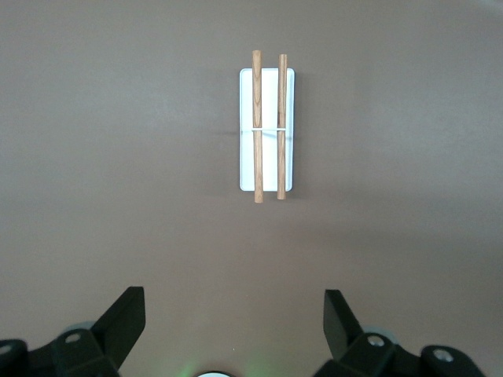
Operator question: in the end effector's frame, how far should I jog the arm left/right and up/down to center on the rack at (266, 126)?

Right by 3.2 cm, then up by 14.4 cm

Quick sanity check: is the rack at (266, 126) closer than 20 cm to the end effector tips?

No

